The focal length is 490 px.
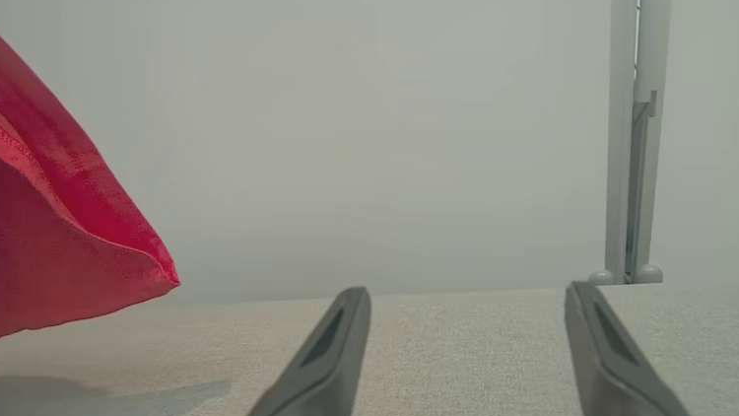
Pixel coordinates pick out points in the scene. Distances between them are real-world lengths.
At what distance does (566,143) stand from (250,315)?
0.456 m

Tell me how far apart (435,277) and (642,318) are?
41.8 centimetres

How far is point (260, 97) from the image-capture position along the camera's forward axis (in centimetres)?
72.4

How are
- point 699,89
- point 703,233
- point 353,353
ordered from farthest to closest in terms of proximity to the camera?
point 703,233 > point 699,89 > point 353,353

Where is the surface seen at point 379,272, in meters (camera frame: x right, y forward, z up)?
(0.016, 0.771, -0.103)

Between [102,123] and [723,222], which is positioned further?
[102,123]

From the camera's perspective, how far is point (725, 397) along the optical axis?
9.84 inches

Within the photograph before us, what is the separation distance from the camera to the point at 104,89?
30.56 inches

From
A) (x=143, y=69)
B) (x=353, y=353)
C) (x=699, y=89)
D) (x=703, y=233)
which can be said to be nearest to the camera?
(x=353, y=353)

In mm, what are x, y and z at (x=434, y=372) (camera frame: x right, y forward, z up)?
(44, 326, -114)

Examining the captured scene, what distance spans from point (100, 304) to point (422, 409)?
0.213 metres

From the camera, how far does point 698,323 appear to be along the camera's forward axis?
12.93 inches

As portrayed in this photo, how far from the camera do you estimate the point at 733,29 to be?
547 millimetres

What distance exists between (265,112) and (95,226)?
44.3 centimetres

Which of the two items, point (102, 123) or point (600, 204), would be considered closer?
point (600, 204)

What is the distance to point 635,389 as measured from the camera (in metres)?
0.068

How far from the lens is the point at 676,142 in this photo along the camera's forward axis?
60.6 cm

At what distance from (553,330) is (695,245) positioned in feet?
1.454

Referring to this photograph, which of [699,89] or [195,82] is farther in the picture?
[195,82]

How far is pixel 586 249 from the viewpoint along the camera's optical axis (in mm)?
683

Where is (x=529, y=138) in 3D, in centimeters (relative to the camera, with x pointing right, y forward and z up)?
(21.8, 65.3, 9.6)

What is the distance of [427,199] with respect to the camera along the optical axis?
2.345 ft

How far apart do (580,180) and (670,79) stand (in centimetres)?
17.1
